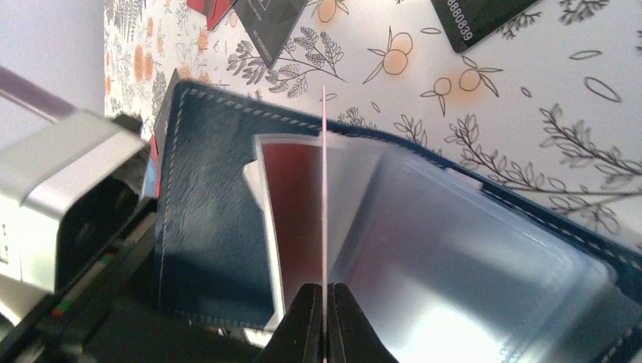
Camera-to-surface at (276, 91) range, in centimetres? Write numbers in words. -> Eighteen centimetres
Which has the lower depth value, the surface at (278, 151) or the surface at (297, 23)? -> The surface at (278, 151)
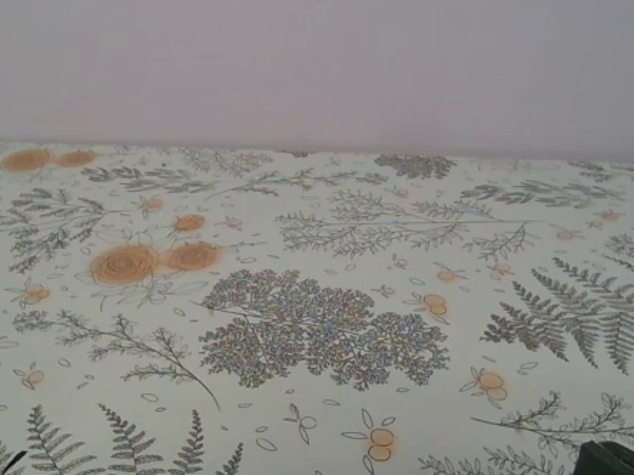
Camera-to-surface at (490, 206) range, in centimetres? Write numbers in words. -> Forty-one centimetres
Which has the lower depth value, the surface at (611, 198) or the surface at (501, 315)? -> The surface at (501, 315)
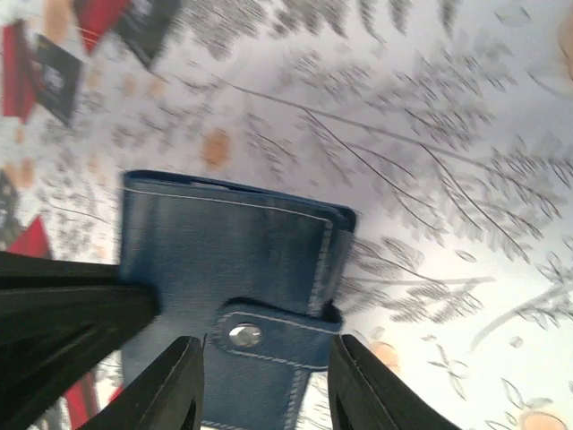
Camera-to-surface at (227, 285) range, in centimetres? Write numbers in words. -> Thirteen centimetres
